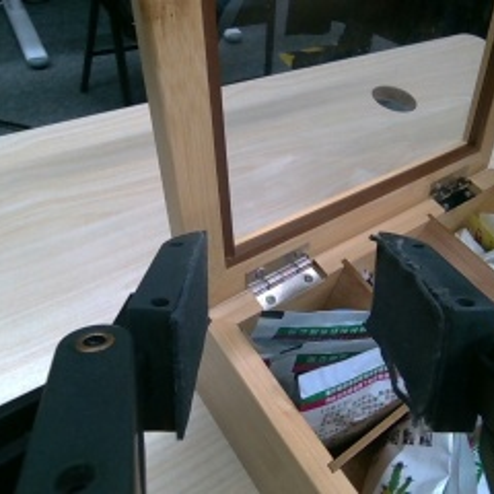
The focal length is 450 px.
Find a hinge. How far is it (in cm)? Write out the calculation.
Location: (289, 274)
Endpoints: (275, 262), (292, 295)
Apparent size = sqrt((292 - 275)^2 + (295 - 262)^2) = 37 px
Physical size ≈ 1.8 cm
Distance = focal length * physical size / apparent size = 450 * 1.8 / 37 = 21.9 cm
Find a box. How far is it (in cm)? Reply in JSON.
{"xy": [336, 180], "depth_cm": 23.0}
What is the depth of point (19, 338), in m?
0.25
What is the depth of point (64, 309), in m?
0.27
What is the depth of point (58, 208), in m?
0.32
